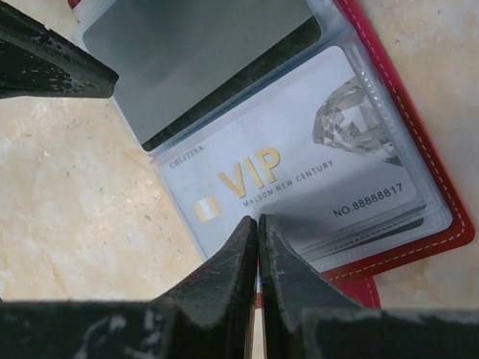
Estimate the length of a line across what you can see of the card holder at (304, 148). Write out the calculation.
Actual size ≈ 9.6 cm
Edges: (166, 187), (391, 63)
Apparent size = √((391 − 166)² + (187 − 63)²) = 257 px
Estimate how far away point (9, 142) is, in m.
0.22
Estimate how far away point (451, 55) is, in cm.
12.8
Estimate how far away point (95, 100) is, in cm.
18.9
